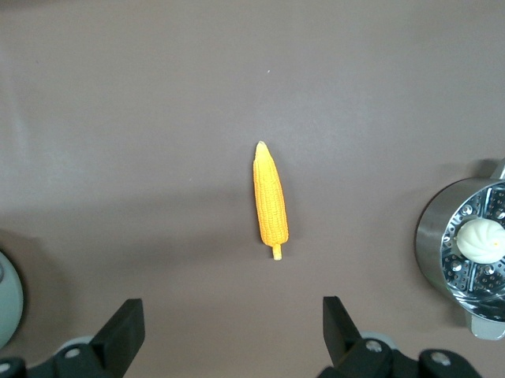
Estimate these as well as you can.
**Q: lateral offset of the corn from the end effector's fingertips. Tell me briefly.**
Around 4.2 centimetres to the right.

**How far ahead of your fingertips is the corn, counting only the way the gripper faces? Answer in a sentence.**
I'd say 34.8 centimetres.

